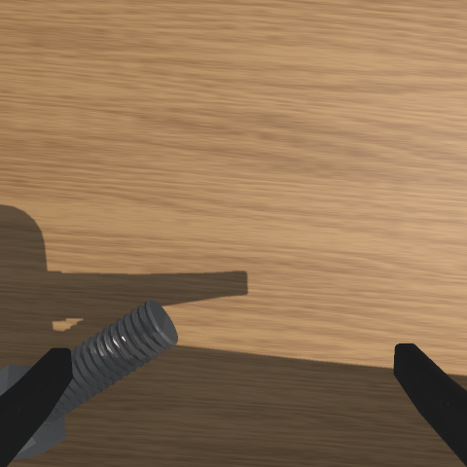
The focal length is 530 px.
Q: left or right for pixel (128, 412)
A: Confirmed: left.
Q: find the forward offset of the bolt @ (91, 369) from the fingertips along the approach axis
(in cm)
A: Something like 5.1 cm.
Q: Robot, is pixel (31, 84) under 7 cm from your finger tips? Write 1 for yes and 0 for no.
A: 0
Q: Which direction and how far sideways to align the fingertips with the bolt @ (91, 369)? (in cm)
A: It comes to 5.0 cm left.
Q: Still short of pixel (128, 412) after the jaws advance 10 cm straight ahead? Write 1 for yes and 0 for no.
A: 0
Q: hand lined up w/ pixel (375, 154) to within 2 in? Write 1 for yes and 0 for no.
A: 0
